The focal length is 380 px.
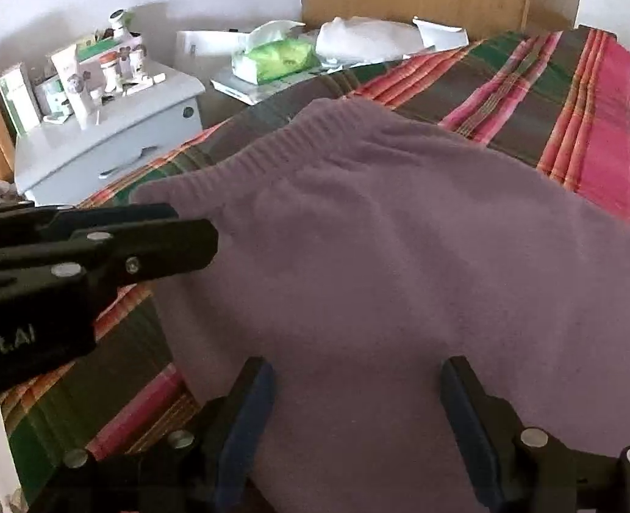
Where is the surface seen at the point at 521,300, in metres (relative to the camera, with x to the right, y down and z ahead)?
(0.077, 0.016, 0.124)

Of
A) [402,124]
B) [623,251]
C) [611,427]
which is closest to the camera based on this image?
[611,427]

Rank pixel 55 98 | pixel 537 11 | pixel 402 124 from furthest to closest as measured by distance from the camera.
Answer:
pixel 537 11, pixel 55 98, pixel 402 124

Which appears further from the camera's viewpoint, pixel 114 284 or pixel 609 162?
pixel 609 162

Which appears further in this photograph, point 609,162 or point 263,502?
point 609,162

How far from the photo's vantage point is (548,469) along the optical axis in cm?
5.5

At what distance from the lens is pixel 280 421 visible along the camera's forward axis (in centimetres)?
10.9

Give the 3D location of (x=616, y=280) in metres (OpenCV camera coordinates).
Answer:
(0.131, 0.010, 0.125)

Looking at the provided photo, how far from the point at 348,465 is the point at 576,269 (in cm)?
12.1

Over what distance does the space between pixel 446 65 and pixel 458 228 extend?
0.760 ft

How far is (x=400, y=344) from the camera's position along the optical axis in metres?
0.120

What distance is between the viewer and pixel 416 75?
289mm

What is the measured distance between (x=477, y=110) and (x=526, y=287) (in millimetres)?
187

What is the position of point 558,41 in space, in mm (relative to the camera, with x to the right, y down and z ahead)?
(305, -285, 350)

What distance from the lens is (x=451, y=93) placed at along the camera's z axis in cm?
27.6

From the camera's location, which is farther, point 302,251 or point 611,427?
point 302,251

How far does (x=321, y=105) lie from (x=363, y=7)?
102.9cm

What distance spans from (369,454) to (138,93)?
2.537ft

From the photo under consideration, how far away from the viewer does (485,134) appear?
0.231m

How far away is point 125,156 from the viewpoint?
62.3 centimetres

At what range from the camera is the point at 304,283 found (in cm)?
13.9

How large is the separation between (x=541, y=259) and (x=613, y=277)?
39 mm

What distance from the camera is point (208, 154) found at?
229 millimetres
